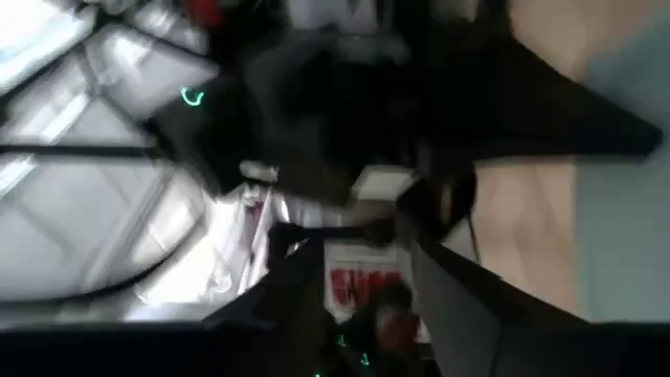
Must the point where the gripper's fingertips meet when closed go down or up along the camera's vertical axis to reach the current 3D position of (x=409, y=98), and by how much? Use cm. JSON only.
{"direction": "up", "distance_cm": 5.6}

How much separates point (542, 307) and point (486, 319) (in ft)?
0.036

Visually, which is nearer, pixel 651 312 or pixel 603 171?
pixel 651 312

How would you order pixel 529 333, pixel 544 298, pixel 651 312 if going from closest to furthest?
pixel 529 333 < pixel 651 312 < pixel 544 298

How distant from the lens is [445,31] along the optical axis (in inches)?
5.47

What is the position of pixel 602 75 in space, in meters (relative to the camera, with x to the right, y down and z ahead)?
(0.145, -0.062, 0.184)

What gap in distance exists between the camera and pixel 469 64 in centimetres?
13.3

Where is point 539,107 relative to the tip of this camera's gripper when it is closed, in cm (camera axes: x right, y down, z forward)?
(6.5, -4.9, 1.7)

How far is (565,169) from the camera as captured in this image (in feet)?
0.717

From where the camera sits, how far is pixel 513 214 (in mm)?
291

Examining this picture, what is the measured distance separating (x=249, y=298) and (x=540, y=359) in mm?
49

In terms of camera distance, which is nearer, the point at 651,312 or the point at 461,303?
the point at 461,303

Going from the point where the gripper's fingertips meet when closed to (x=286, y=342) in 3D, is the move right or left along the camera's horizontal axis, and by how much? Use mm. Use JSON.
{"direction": "left", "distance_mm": 19}

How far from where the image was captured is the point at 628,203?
17.0 cm

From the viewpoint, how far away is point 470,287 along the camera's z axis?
69 millimetres

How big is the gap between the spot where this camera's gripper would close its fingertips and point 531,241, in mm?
211

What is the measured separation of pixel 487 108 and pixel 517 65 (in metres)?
0.021

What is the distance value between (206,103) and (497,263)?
301 mm

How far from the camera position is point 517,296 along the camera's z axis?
6.5 centimetres

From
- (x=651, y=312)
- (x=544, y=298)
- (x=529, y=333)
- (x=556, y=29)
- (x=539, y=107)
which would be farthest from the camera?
(x=544, y=298)

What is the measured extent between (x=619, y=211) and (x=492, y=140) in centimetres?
10.1

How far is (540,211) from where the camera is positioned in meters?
0.249

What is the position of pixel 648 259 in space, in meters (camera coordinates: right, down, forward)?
(0.148, 0.033, 0.160)

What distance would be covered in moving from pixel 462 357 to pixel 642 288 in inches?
6.08

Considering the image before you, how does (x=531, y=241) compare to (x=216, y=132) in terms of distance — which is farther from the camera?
(x=531, y=241)

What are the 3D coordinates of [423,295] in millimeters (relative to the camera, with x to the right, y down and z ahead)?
(24, 29, 93)

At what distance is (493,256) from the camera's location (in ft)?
1.102
